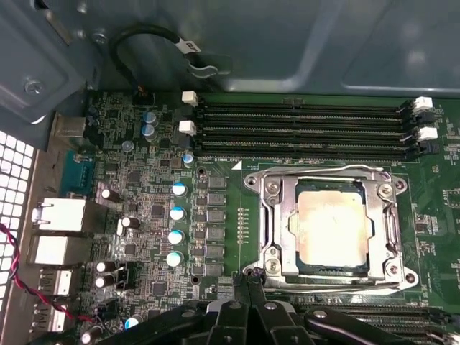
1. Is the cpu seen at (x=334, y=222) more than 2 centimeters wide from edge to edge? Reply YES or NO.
YES
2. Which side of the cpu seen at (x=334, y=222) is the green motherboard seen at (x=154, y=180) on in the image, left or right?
left
